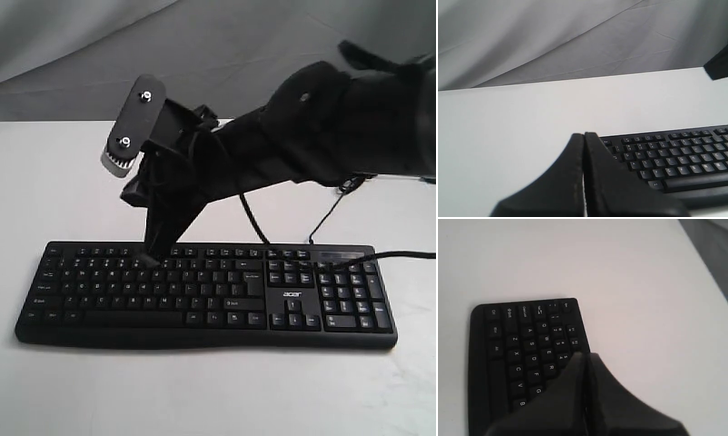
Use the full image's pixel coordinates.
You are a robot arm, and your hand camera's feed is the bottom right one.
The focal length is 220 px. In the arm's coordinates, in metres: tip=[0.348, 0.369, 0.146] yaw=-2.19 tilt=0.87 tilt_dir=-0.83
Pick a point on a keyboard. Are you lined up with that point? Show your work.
Keyboard: at (515, 337)
Where the gripper would land if lowered straight down: (546, 411)
Offset right in the image ≈ -0.047 m
Offset up in the image ≈ 0.082 m
Image right, in the arm's axes = (cos(yaw), sin(yaw)) = (cos(-2.19), sin(-2.19)) = (-0.580, -0.814)
Image up, in the arm's axes = (-sin(yaw), cos(yaw)) = (0.814, -0.580)
Move = offset right · image right + offset up · image up = -0.047 · (-0.580, -0.814) + 0.082 · (0.814, -0.580) = (0.094, -0.009) m
Target = tip + move = (0.348, 0.369) + (0.094, -0.009) = (0.442, 0.360) m
Distance to move = √(0.094² + (-0.009)²) = 0.094 m
Lined up (within 0.02 m)? 0.094 ≥ 0.02, so no
